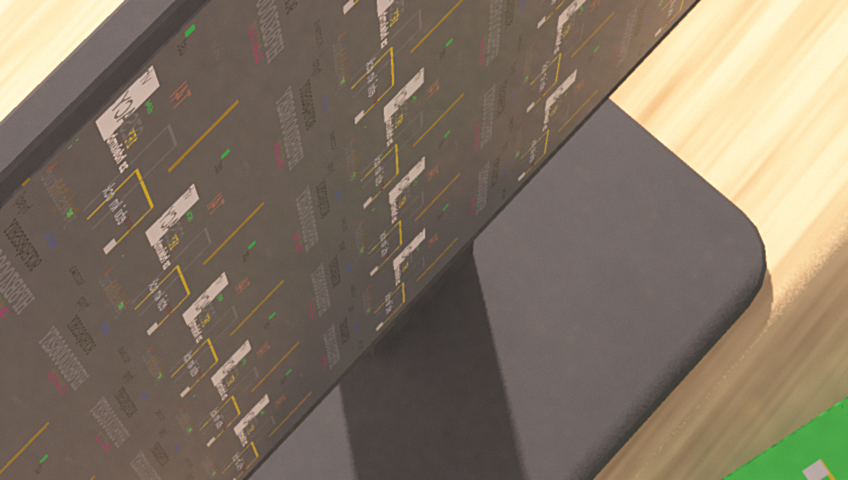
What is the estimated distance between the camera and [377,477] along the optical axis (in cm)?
81.4

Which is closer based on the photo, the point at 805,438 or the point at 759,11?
the point at 805,438

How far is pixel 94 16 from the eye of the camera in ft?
2.87

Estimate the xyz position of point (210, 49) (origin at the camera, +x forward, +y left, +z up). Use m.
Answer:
(0.413, 0.040, 0.036)

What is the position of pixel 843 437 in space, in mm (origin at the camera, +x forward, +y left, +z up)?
(789, -150, -71)

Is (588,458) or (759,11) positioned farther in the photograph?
(759,11)

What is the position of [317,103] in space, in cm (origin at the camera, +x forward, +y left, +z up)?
(49.4, 2.4, 3.1)

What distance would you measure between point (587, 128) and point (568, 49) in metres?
0.19

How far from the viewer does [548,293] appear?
83.3 cm

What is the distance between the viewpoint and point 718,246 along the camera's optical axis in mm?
838

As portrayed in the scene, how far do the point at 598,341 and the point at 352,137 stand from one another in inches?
12.10

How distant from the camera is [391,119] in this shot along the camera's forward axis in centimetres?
55.6

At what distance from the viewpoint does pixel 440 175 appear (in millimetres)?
647

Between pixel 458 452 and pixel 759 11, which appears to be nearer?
pixel 458 452

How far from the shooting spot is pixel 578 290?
83.3cm

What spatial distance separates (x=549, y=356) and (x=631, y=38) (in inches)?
5.76

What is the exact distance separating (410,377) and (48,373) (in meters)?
0.36

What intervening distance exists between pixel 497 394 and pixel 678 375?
0.224 ft

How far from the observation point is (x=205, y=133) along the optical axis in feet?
1.46

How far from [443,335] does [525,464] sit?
58mm

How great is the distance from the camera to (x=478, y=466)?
815 mm
